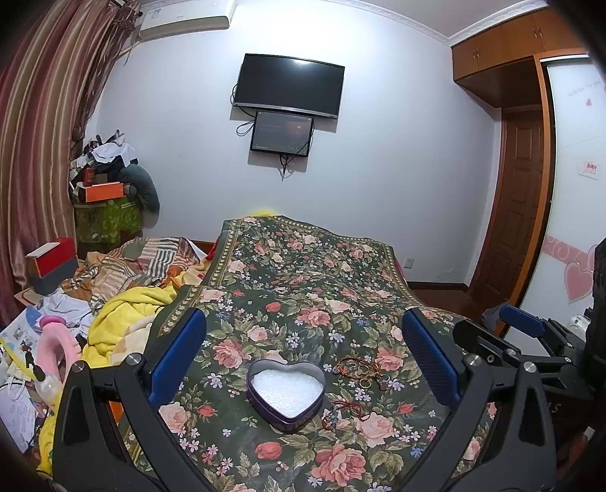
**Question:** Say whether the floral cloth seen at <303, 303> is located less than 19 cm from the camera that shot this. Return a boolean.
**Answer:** false

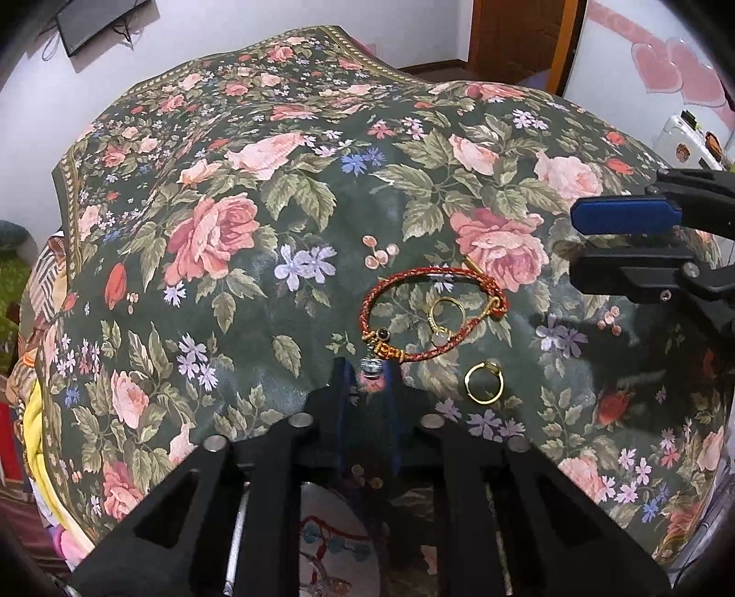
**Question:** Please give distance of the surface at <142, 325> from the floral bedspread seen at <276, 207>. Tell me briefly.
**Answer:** ~10.0 cm

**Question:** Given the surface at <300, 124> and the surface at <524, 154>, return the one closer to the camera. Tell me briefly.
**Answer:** The surface at <524, 154>.

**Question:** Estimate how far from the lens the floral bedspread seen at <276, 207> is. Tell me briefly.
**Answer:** 13.6 cm or so.

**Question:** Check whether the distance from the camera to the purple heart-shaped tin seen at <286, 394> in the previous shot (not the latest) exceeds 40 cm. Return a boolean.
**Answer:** false

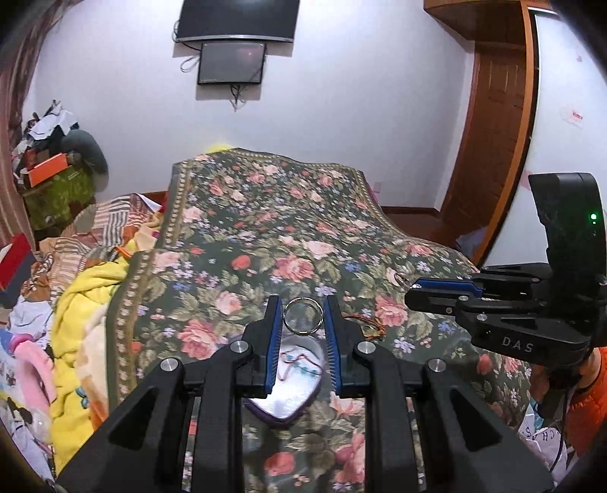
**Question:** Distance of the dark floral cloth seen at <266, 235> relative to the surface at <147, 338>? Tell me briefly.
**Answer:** Looks like 26.7 cm.

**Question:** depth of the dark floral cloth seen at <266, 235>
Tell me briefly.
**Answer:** The dark floral cloth seen at <266, 235> sits about 41.9 cm away.

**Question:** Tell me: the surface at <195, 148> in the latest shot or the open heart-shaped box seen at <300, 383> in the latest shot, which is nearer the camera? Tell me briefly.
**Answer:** Pretty sure it's the open heart-shaped box seen at <300, 383> in the latest shot.

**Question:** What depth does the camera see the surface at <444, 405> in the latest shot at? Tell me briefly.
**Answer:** Roughly 4.6 cm from the viewpoint.

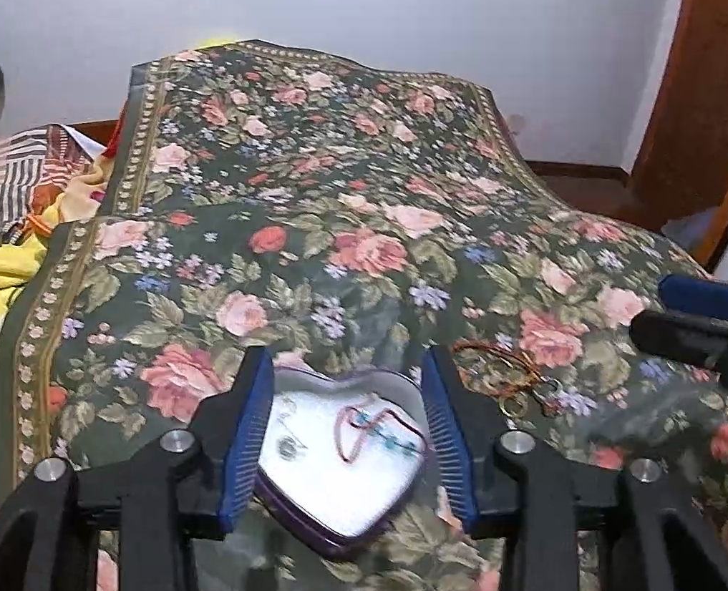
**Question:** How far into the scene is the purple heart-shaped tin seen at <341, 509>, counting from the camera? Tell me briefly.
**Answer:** 18.7 cm, roughly.

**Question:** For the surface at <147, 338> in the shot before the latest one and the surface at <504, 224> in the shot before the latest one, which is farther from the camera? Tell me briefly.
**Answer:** The surface at <504, 224> in the shot before the latest one is further away.

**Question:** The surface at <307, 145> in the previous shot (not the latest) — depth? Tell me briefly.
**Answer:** Estimated at 154.1 cm.

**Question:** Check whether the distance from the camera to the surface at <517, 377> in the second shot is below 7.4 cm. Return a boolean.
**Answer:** false

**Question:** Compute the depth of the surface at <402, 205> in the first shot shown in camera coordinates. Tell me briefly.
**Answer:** 174.9 cm.

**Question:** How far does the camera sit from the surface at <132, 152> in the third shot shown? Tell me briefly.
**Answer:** Roughly 115.9 cm from the viewpoint.

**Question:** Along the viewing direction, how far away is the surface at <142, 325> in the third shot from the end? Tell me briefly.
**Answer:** It's about 11.7 cm away.

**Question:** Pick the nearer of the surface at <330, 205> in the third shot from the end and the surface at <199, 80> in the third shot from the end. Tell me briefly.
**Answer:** Pretty sure it's the surface at <330, 205> in the third shot from the end.

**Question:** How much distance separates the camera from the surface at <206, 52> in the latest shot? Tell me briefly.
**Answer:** About 67.4 cm.

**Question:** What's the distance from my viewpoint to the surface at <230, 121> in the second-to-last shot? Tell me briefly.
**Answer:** Roughly 129.7 cm.

